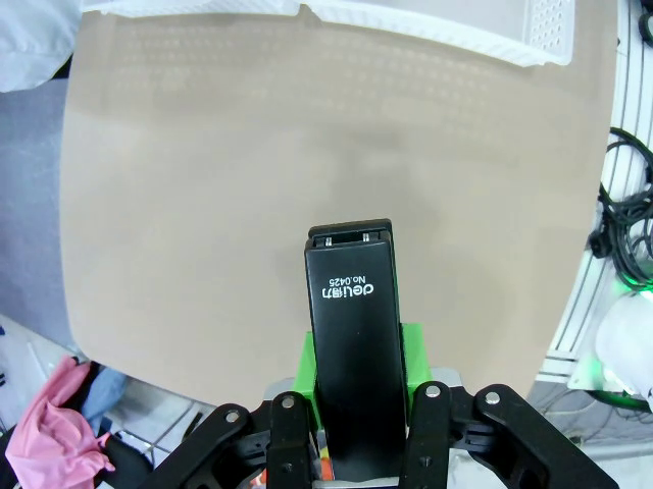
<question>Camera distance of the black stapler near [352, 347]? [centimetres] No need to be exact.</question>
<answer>It's about 11 centimetres away.</answer>
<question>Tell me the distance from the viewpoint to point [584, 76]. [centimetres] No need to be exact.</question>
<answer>Depth: 27 centimetres.</answer>
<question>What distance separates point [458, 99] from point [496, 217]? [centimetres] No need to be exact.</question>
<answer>Best guess: 11 centimetres.</answer>
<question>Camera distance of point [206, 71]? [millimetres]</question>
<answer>The camera is 315 millimetres from point [206, 71].</answer>
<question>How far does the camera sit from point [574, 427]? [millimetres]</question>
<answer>It's roughly 1362 millimetres from the lens.</answer>
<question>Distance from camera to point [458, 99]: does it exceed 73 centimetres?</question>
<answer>no</answer>
